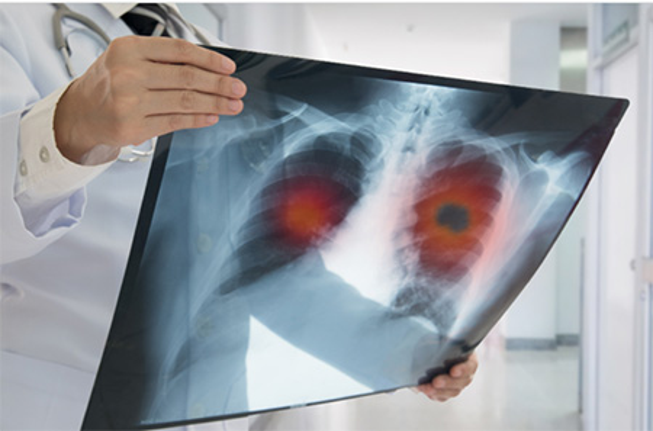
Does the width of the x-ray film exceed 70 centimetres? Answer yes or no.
no
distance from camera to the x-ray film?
about 66.3 centimetres
